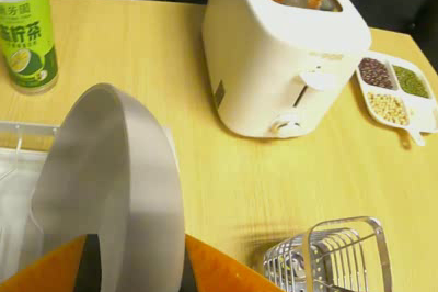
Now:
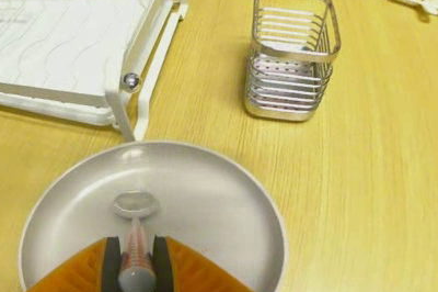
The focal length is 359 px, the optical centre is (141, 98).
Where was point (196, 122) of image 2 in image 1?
out of view
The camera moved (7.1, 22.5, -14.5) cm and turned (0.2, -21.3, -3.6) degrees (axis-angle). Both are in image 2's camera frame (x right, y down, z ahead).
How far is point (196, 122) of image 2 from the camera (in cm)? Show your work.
Same point in image 1: out of view, so can't triangulate
Estimated depth ~ 32.5 cm
